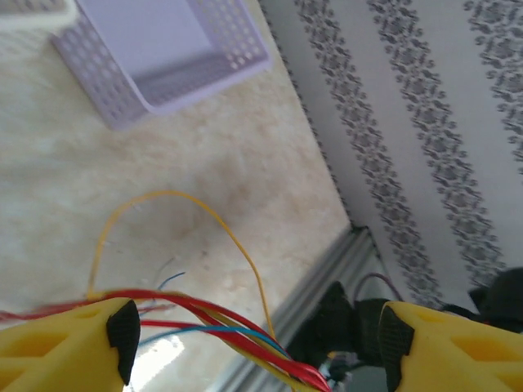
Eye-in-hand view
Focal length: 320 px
The lilac perforated basket at (144, 57) sits toward which compass direction, east or west, if this photo was taken with the camera level and looking south?
east
Once the photo is flipped top to bottom, which side of the frame holds the white basket at (29, 22), left or right?
left
